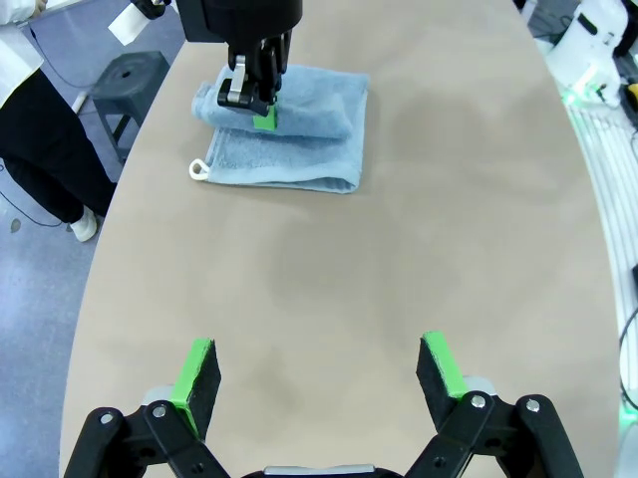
(1) Please compute the straight-line distance between the towel @ (290, 123) and point (116, 76). I need it in m.
Solution: 1.173
(2) point (363, 156) vs point (44, 279), which is further away
Solution: point (44, 279)
(3) Need to know if point (327, 160) is further from the camera than point (178, 433).
Solution: yep
(4) Which is the closer of the two, point (116, 76) or point (558, 321)?
Solution: point (558, 321)
(5) Distance from point (44, 279) to point (178, 433)? I need it in m.
Solution: 1.649
